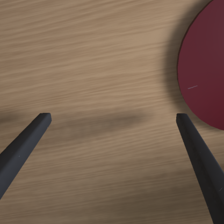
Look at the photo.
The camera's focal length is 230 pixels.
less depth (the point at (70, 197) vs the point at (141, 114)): point at (141, 114)
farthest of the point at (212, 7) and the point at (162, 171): point at (162, 171)
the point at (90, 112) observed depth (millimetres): 147
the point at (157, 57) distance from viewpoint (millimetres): 130
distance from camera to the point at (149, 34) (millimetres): 125
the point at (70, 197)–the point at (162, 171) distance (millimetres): 73
